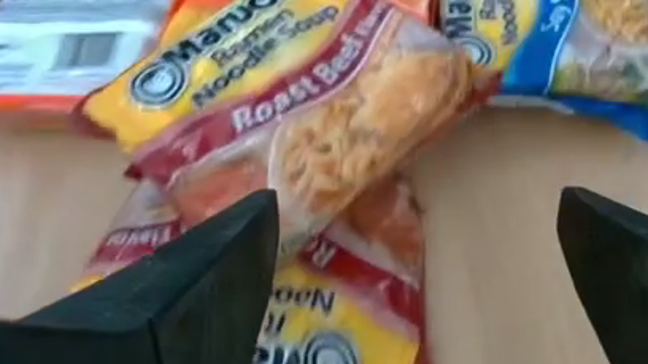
> Stitching this image onto the left end of a panorama, would the Maruchan logo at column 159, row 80 sit nearer the stitch line than the far edge? Answer in JSON.
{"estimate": "no"}
> A caption banner slides in from one edge of the photo. From which edge, top or bottom, must it come to cover the Maruchan logo before the yellow-and-blue packet at column 551, row 15? Answer in JSON.
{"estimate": "bottom"}
> Which side of the yellow-and-blue packet at column 551, row 15 is the inner side, facing the red-and-yellow Maruchan packet at column 304, row 86, in the image, left or right? Answer in JSON.
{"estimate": "left"}
> In standard image pixel coordinates, would the check x(the yellow-and-blue packet at column 551, row 15) < x(the Maruchan logo) pass? Answer in JSON.
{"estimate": "no"}
> If the left arm grips the Maruchan logo across its width and the right arm grips the red-and-yellow Maruchan packet at column 304, row 86 the same way, which arm's gripper is open wider, right arm or left arm? Answer in JSON.
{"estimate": "right arm"}
> From one position equally far from both, which of the red-and-yellow Maruchan packet at column 304, row 86 or the Maruchan logo would still fit entirely in the frame at a tighter zoom? Answer in JSON.
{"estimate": "the Maruchan logo"}
